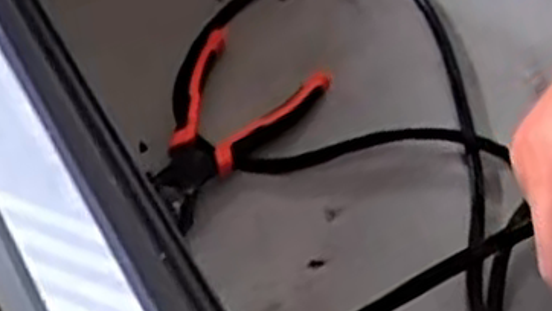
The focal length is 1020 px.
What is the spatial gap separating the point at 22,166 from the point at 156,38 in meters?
0.455

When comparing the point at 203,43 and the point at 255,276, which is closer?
the point at 255,276

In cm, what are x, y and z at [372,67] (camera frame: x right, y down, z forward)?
(7.1, -6.4, 74.8)

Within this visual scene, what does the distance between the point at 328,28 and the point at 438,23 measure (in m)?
0.086

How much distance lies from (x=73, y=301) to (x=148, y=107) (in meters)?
0.451

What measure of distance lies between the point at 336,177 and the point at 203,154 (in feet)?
0.304

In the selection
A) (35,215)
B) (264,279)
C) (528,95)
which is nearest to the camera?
(35,215)

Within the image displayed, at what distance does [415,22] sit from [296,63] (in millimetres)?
103

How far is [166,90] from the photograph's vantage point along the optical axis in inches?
29.74

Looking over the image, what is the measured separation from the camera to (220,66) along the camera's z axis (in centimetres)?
75.1

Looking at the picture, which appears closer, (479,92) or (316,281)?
(316,281)

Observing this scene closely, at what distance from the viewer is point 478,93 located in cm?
73.7

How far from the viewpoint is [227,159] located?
0.692 metres

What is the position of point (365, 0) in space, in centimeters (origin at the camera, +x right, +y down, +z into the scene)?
(7.0, -12.1, 80.0)

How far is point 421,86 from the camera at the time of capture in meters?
0.738

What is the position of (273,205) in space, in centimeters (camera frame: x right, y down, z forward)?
(-0.2, 3.4, 69.1)

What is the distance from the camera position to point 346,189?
0.699m

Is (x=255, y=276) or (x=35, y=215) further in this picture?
(x=255, y=276)

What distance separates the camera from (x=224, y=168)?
27.27 inches

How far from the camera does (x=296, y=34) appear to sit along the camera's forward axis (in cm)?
77.6

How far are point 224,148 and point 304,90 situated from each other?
80 mm

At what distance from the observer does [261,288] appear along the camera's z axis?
65.8cm

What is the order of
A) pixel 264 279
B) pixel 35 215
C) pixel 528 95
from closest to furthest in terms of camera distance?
pixel 35 215 → pixel 264 279 → pixel 528 95
